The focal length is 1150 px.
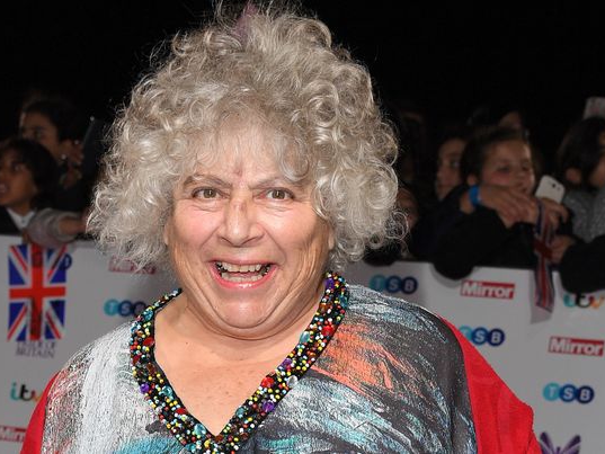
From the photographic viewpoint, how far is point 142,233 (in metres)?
2.51

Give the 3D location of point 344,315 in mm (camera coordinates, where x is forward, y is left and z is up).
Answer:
(2455, -89, -190)

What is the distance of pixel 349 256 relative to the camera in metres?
2.54

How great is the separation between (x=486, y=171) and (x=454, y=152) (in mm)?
550

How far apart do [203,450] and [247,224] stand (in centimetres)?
46

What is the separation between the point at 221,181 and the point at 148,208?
0.24m

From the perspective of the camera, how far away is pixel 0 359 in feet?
16.2

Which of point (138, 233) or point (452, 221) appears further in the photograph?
point (452, 221)

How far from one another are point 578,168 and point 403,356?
2856 millimetres

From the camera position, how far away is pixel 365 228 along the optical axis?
2444 mm

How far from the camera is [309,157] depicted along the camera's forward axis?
2299 millimetres

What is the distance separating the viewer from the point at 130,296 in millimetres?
4739

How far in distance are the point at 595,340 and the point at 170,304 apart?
217 centimetres

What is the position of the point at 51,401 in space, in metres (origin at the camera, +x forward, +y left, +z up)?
(2.48, 0.54, -0.38)

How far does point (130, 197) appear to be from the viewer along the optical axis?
2.45 metres

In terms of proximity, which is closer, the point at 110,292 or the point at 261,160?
the point at 261,160

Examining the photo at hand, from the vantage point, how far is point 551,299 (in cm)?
431

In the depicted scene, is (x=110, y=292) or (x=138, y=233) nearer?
(x=138, y=233)

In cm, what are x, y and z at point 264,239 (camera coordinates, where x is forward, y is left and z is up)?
(227, 8, -2)

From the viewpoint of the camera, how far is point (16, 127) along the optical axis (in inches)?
271

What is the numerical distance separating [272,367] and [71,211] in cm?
294
